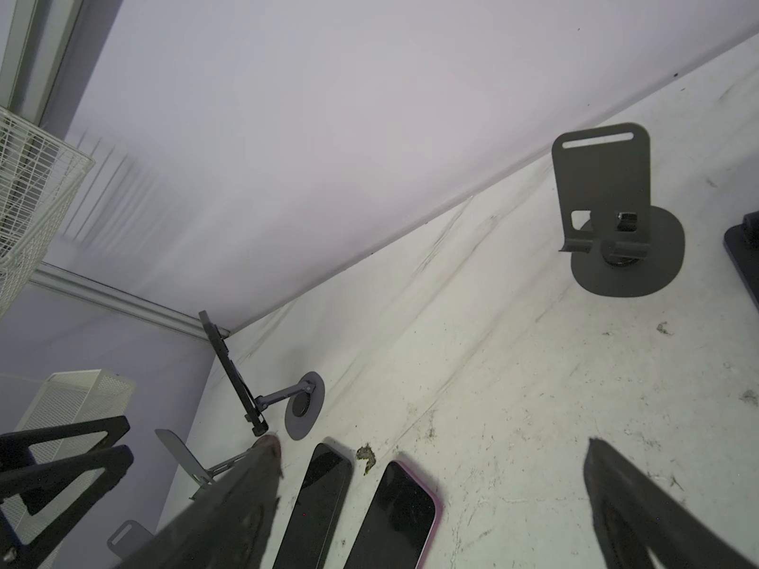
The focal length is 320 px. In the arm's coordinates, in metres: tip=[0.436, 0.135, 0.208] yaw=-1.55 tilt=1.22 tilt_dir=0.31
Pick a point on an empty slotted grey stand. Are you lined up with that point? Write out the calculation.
Empty slotted grey stand: at (604, 197)
Going straight down, the gripper lands at: (599, 500)
Offset right in the image ≈ 0.074 m
Offset up in the image ≈ 0.153 m
Image right, in the arm's axes = (cos(yaw), sin(yaw)) = (cos(-1.55), sin(-1.55)) = (0.021, -1.000)
Image up, in the arm's axes = (-sin(yaw), cos(yaw)) = (1.000, 0.021)
Move = offset right × image right + offset up × image up = 0.074 × (0.021, -1.000) + 0.153 × (1.000, 0.021) = (0.155, -0.071) m
Goal = tip + move = (0.436, 0.135) + (0.155, -0.071) = (0.591, 0.064) m
Length of the move = √(0.155² + (-0.071)²) = 0.170 m
Lined up (within 0.02 m)? 0.170 ≥ 0.02, so no
